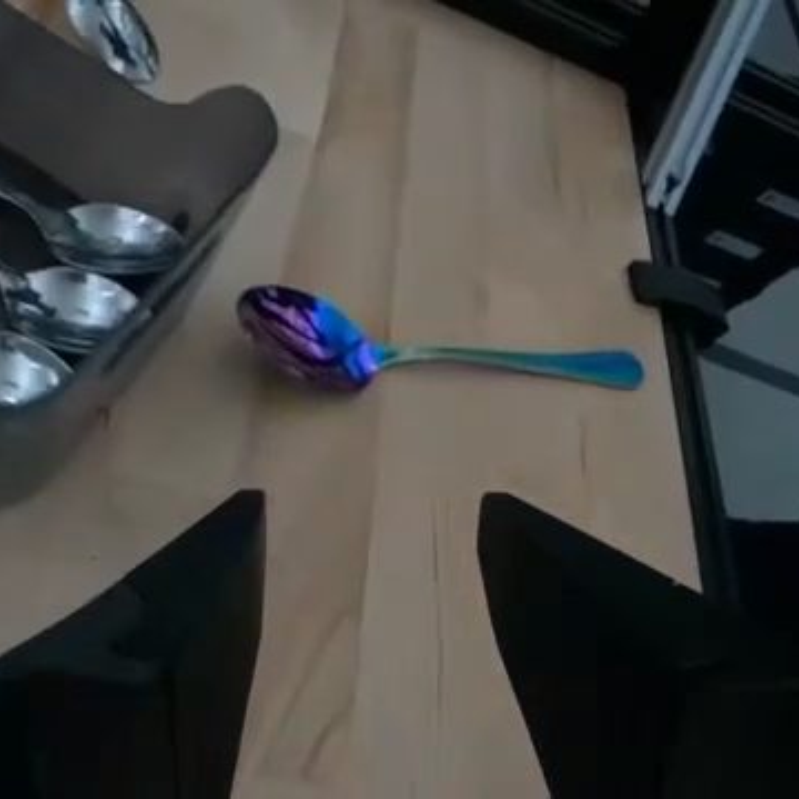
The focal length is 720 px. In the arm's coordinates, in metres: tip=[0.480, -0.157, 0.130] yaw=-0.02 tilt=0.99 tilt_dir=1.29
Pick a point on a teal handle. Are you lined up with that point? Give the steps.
Teal handle: pixel (611, 367)
Spot straight below the gripper: (196, 697)
Error right in the picture: about 0.178 m
Error up in the picture: about 0.158 m
Picture right, in the arm's axes = (cos(yaw), sin(yaw)) = (cos(-0.02), sin(-0.02)) = (1.000, -0.020)
Picture up, in the arm's axes = (-sin(yaw), cos(yaw)) = (0.020, 1.000)
Move = error right * picture right + error up * picture up = 0.178 * (1.000, -0.020) + 0.158 * (0.020, 1.000) = (0.181, 0.154) m
Goal = tip + move = (0.480, -0.157) + (0.181, 0.154) = (0.661, -0.003) m
Distance to move = sqrt(0.181^2 + 0.154^2) = 0.238 m
Lined up (within 0.02 m)? 0.238 >= 0.02, so no
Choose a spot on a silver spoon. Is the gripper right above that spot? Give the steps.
Silver spoon: pixel (114, 240)
Spot straight below the gripper: (196, 697)
Error right in the picture: about -0.050 m
Error up in the picture: about 0.140 m
Picture right, in the arm's axes = (cos(yaw), sin(yaw)) = (cos(-0.02), sin(-0.02)) = (1.000, -0.020)
Picture up, in the arm's axes = (-sin(yaw), cos(yaw)) = (0.020, 1.000)
Move = error right * picture right + error up * picture up = -0.050 * (1.000, -0.020) + 0.140 * (0.020, 1.000) = (-0.047, 0.141) m
Goal = tip + move = (0.480, -0.157) + (-0.047, 0.141) = (0.433, -0.016) m
Distance to move = sqrt((-0.047)^2 + 0.141^2) = 0.149 m
Lined up (within 0.02 m)? 0.149 >= 0.02, so no
